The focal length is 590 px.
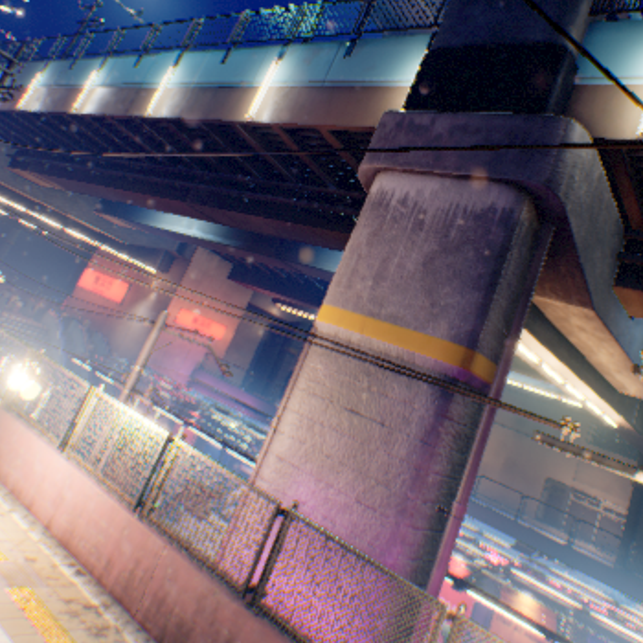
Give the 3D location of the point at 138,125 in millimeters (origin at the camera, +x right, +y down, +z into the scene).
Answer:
(-6643, -7296, 21434)

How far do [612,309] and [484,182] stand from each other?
16.0ft

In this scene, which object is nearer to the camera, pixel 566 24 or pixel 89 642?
pixel 89 642

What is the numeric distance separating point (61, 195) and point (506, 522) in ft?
97.8

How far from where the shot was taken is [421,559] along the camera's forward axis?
943 centimetres

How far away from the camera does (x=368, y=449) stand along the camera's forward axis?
957 cm

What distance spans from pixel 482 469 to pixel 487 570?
35.5 m

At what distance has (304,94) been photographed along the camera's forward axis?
14.5 metres

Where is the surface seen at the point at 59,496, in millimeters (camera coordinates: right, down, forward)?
(-4270, 2767, 10935)

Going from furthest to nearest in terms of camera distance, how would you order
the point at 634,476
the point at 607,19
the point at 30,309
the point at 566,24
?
the point at 30,309, the point at 607,19, the point at 566,24, the point at 634,476

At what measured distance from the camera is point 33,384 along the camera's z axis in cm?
1020

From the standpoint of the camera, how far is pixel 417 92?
1115 centimetres

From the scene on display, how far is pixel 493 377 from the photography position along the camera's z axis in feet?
31.8

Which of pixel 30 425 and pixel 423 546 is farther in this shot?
pixel 30 425

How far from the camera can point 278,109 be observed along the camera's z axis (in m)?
14.9

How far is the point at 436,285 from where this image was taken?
9599 millimetres

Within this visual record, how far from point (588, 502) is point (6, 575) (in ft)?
156

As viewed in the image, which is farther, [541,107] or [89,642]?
[541,107]

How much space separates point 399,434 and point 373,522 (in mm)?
1270

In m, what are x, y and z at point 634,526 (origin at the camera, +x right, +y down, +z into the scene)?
(17.71, 11.21, 33.75)

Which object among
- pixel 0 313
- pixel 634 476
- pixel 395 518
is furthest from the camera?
pixel 0 313

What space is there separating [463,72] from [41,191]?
30228 mm

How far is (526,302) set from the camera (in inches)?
375
